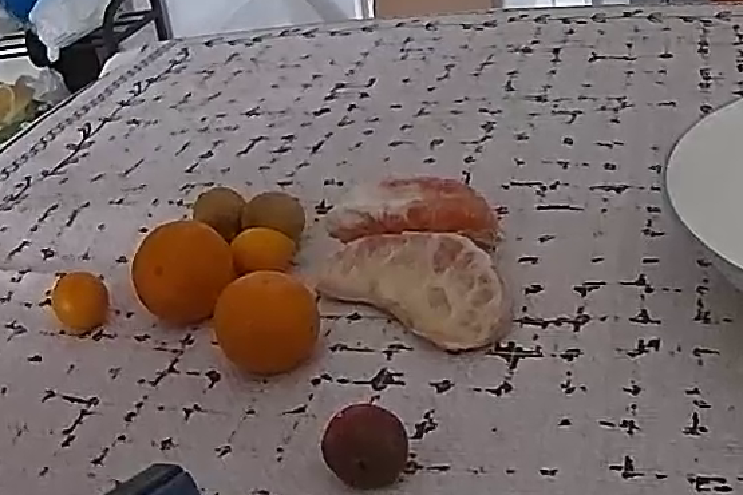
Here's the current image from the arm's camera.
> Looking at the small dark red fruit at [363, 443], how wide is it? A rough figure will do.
3 centimeters
